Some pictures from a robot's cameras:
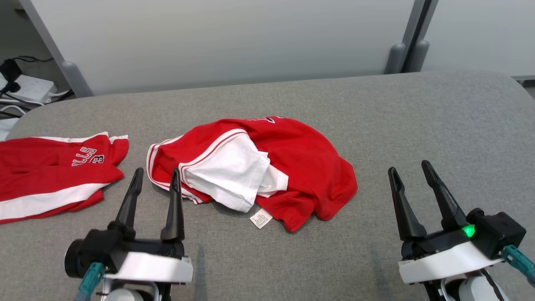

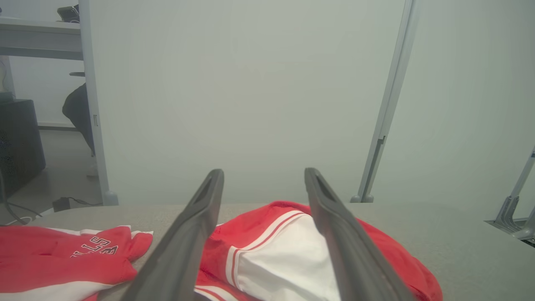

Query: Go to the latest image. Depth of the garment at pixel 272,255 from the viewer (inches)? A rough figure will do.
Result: 9 in.
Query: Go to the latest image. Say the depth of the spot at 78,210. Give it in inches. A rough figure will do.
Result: 17 in.
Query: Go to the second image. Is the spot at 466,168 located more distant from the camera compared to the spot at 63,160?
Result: No.
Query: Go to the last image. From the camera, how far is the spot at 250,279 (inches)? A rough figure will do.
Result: 9 in.
